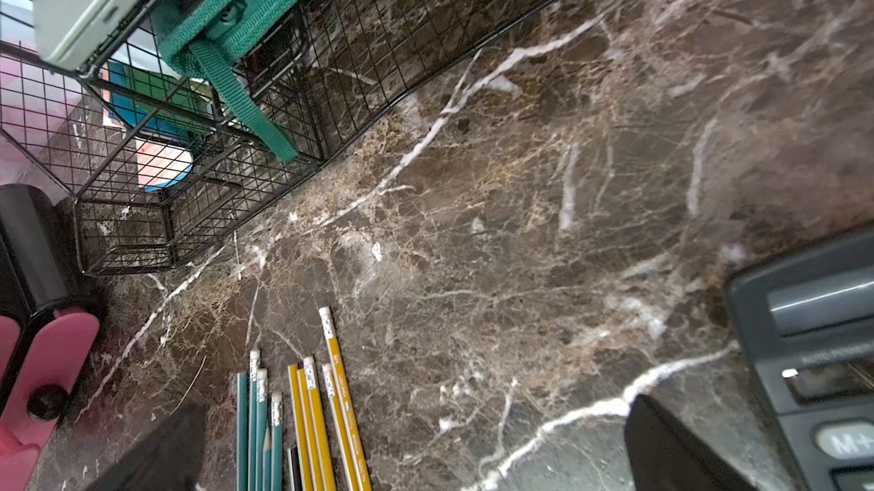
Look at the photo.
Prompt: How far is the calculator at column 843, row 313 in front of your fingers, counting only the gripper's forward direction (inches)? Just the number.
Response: 1.5

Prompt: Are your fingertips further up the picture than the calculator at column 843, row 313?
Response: no

